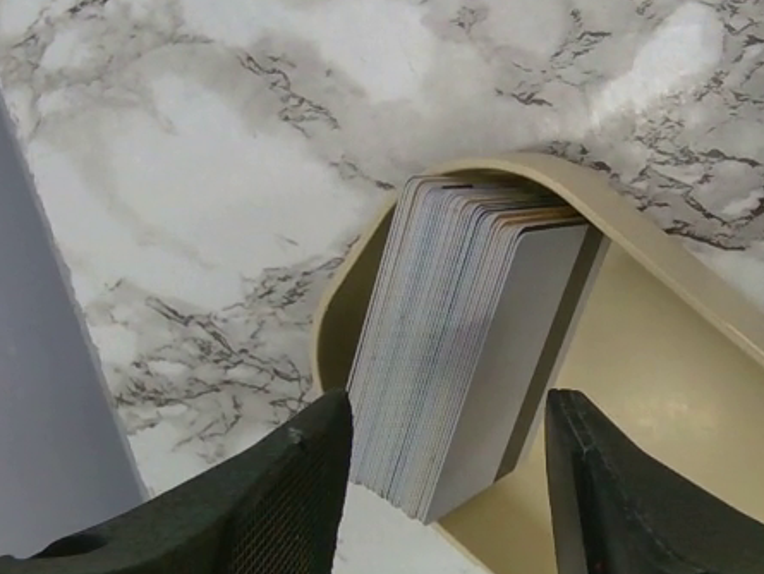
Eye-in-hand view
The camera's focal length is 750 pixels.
[request] Which way must you shift to be aligned with the tan oval dish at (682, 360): left or right?
[reply] For the tan oval dish, it's right.
[request] Ignoring left-right and up-down, how far ahead of the fingers along the approach axis is the tan oval dish?
[reply] The tan oval dish is 4.8 centimeters ahead.
